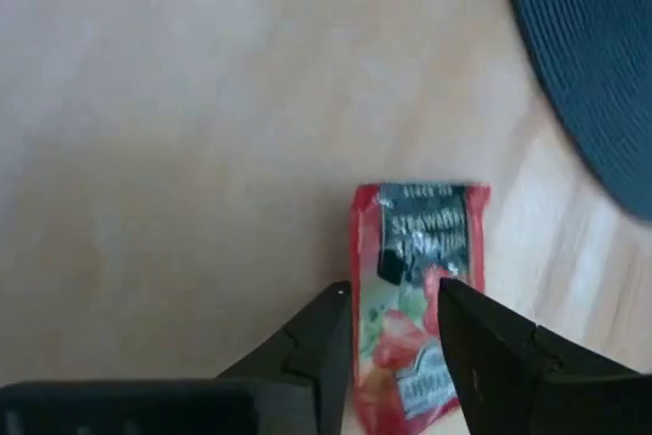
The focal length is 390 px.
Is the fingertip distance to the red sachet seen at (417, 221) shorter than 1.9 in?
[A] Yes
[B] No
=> A
